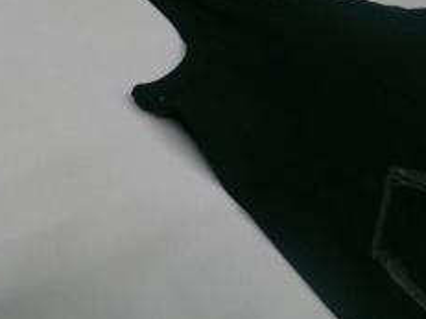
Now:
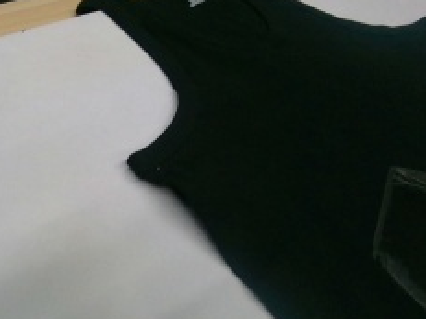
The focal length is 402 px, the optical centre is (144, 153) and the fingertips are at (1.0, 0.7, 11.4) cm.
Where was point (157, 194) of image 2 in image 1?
[160, 123]
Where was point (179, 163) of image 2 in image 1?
[184, 97]
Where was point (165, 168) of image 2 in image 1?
[169, 101]
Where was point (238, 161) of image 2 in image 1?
[242, 102]
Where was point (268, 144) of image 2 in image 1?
[272, 92]
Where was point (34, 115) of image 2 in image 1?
[45, 50]
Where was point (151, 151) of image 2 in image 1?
[156, 86]
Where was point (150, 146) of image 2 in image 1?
[155, 82]
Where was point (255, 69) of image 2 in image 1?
[265, 31]
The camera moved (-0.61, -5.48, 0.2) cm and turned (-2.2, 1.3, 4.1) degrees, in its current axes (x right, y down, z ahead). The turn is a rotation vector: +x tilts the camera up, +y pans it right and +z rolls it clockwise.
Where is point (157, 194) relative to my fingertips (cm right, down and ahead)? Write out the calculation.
Match in image 1: (160, 123)
Lens distortion: small
With the camera's turn undone = (160, 123) rotated by (2.2, -1.3, -4.1) degrees = (148, 107)
Disparity in y = 107 - 194 = -87 px
Pixels from centre = 107 - 153 = -46 px
Depth = (focal length * move down - pixels from centre * move ahead) / disparity = (402 * (-5.48) - (-46) * 0.2) / (-87) = (-2202.96 - (-9.2)) / (-87) = -2193.76 / (-87) = 25.2 cm
Right of the camera = (x - centre x) * depth / focal length = (157 - 144) * 25.2 / 402 = 0.8 cm
Down from the camera = (y - centre y) * depth / focal length = (194 - 153) * 25.2 / 402 = 2.6 cm
From the fingertips = (right, down, depth) - fingertips = (0.8, 2.6, 25.2) - (1.0, 0.7, 11.4) = (-0.2, 1.9, 13.8) cm
Is that point where the fingertips would close? no
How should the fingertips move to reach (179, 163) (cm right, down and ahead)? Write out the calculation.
Match in image 1: (184, 97)
Lens distortion: small
With the camera's turn undone = (184, 97) rotated by (2.2, -1.3, -4.1) degrees = (170, 79)
Disparity in y = 79 - 163 = -84 px
Pixels from centre = 79 - 153 = -74 px
Depth = (focal length * move down - pixels from centre * move ahead) / disparity = (402 * (-5.48) - (-74) * 0.2) / (-84) = (-2202.96 - (-14.8)) / (-84) = -2188.16 / (-84) = 26.0 cm
Right of the camera = (x - centre x) * depth / focal length = (179 - 144) * 26.0 / 402 = 2.3 cm
Down from the camera = (y - centre y) * depth / focal length = (163 - 153) * 26.0 / 402 = 0.6 cm
From the fingertips = (right, down, depth) - fingertips = (2.3, 0.6, 26.0) - (1.0, 0.7, 11.4) = (1.3, -0.1, 14.6) cm
Is that point where the fingertips would close? no
